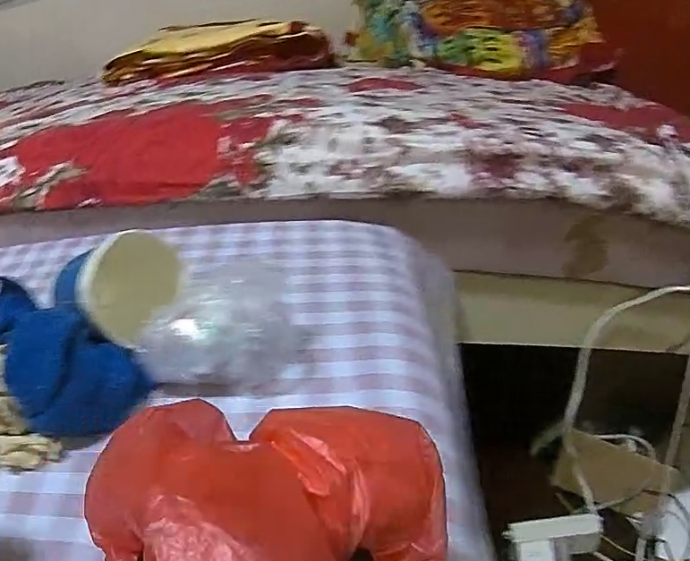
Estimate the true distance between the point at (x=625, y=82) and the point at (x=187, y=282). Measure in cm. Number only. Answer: 122.7
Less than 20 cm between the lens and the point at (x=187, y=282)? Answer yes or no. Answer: no
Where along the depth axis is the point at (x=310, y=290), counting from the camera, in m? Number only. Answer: 0.399
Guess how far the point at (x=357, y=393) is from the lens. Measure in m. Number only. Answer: 0.293
